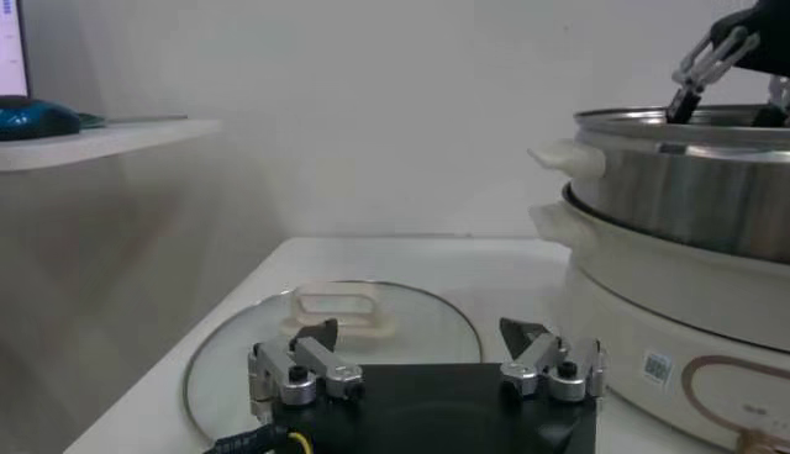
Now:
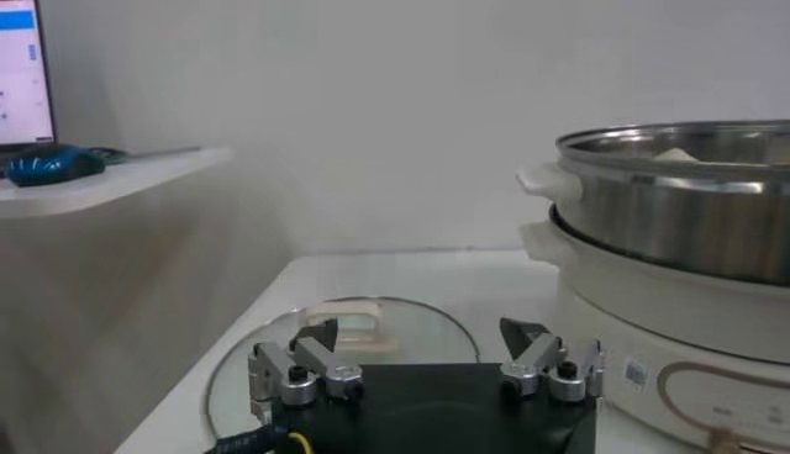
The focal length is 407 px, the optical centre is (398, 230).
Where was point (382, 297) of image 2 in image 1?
[378, 282]
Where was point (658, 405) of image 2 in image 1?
[679, 400]
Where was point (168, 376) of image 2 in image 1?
[150, 359]
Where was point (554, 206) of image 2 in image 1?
[569, 187]
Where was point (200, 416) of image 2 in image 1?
[178, 398]
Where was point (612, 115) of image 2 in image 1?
[624, 99]
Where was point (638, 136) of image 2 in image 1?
[661, 118]
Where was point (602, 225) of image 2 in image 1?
[626, 202]
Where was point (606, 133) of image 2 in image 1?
[628, 113]
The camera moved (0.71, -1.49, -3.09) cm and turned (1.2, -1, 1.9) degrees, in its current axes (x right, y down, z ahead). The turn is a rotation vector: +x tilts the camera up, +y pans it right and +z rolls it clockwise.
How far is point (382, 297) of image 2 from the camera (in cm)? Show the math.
Match in image 1: (378, 282)
Lens distortion: small
With the camera's turn undone = (378, 282) rotated by (-1.2, 1, -1.9) degrees = (387, 291)
Disparity in y = 291 - 297 = -6 px, too small to triangulate
Estimated depth: about 56.6 cm
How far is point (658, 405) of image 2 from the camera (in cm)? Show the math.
Match in image 1: (679, 400)
Lens distortion: small
With the camera's turn undone = (679, 400) rotated by (-1.2, 1, -1.9) degrees = (698, 403)
Disparity in x = 698 - 658 = 40 px
Pixels from centre = 698 - 398 = 300 px
Depth = (focal length * move right - pixels from centre * move ahead) / disparity = (407 * 0.71 - 300 * (-3.09)) / 40 = (288.97 - (-927)) / 40 = 1215.97 / 40 = 30.4 cm
